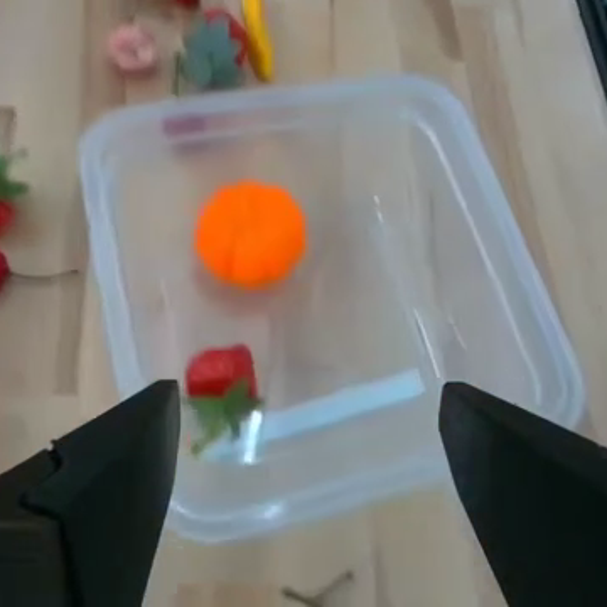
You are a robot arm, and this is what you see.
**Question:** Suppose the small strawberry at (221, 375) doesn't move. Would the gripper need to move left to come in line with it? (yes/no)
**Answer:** Yes.

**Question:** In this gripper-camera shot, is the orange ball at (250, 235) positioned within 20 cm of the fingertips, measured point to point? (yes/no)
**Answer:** Yes.

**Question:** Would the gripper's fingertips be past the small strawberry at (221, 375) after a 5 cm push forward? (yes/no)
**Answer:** No.

